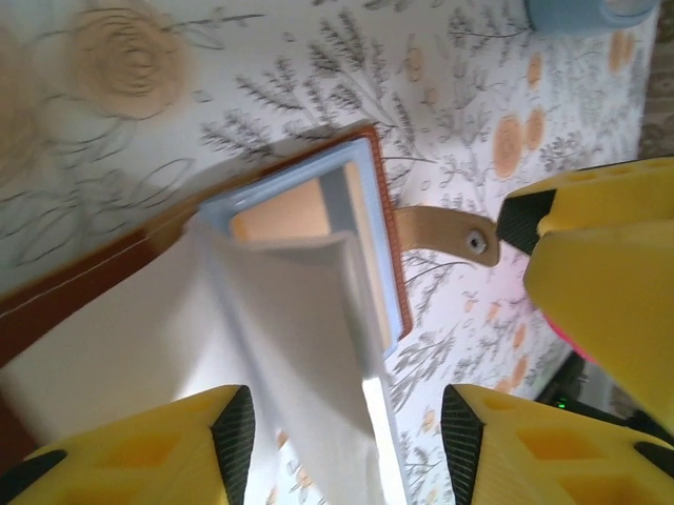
Input: please estimate depth for point (x=470, y=206)
Report lengths in cm.
Output: 23.8 centimeters
Input: Find the depth of the metal snap at (x=476, y=242). Report lengths in cm.
Output: 16.5 centimeters
Input: Say the depth of point (x=453, y=152). Report lengths in cm.
Output: 21.4 centimeters
